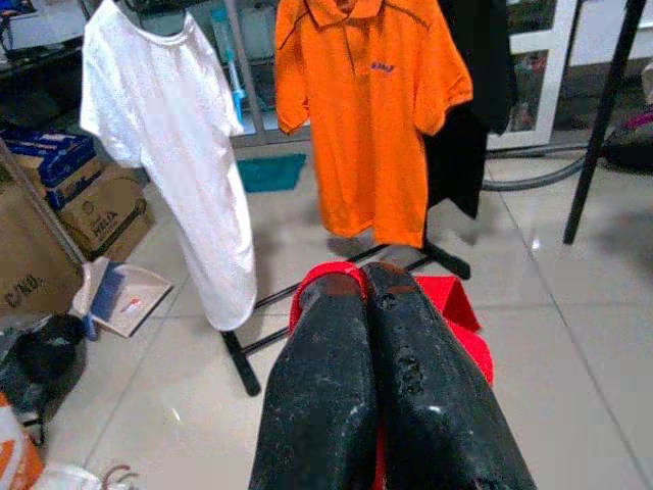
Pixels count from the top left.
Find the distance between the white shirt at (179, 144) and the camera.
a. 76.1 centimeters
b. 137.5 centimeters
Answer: a. 76.1 centimeters
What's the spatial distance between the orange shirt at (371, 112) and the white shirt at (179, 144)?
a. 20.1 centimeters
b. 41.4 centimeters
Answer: b. 41.4 centimeters
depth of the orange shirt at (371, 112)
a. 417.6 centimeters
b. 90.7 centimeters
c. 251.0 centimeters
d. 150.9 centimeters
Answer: b. 90.7 centimeters
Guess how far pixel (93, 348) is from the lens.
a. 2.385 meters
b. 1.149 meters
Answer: b. 1.149 meters
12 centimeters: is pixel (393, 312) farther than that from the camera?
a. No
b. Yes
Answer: a. No
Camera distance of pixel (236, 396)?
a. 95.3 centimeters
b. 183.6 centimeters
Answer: a. 95.3 centimeters
